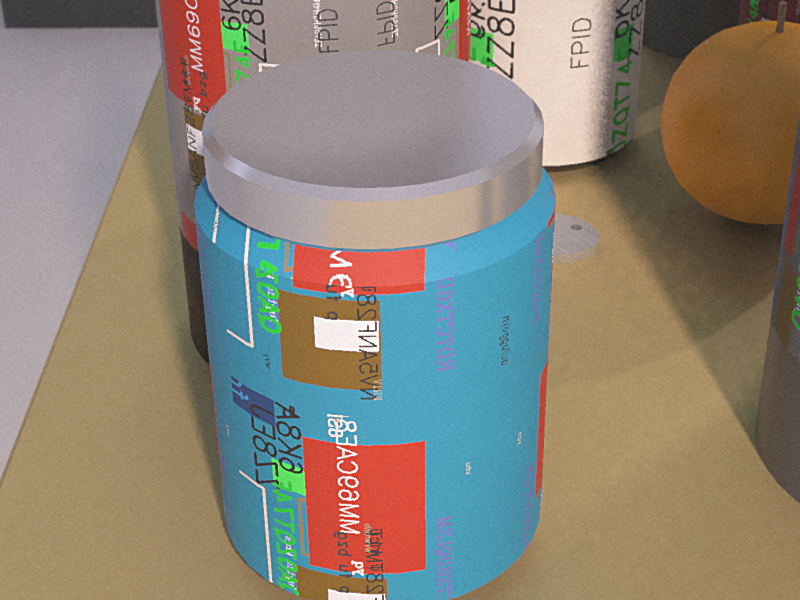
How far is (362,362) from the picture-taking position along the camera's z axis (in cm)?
31.4

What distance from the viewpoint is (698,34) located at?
25.04 inches

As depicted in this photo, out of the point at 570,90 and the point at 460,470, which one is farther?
the point at 570,90

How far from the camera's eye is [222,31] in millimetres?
380

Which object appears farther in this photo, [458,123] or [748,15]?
[748,15]

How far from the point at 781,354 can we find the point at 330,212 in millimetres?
146

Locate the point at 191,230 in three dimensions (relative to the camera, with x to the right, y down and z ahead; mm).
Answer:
(-60, -20, 428)

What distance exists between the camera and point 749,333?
461mm

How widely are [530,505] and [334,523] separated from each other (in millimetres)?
53

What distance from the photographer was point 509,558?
362 millimetres

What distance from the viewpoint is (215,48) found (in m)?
0.38

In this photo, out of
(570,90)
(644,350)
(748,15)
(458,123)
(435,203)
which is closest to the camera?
(435,203)

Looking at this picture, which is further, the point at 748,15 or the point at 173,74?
the point at 748,15

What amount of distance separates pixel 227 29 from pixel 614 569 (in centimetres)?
16.8

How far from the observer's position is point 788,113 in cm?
47.6

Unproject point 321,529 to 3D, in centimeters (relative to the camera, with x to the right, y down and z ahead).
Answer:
(-1.8, 5.3, 34.1)

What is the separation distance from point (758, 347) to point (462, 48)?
0.439 ft

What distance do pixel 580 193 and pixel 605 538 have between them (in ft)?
0.62

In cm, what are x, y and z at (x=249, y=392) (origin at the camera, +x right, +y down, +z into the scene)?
(-3.4, 2.1, 33.2)

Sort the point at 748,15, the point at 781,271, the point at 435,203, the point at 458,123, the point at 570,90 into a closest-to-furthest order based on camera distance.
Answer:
the point at 435,203 < the point at 458,123 < the point at 781,271 < the point at 570,90 < the point at 748,15

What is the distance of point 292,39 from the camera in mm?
376

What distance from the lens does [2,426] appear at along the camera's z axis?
6.493ft
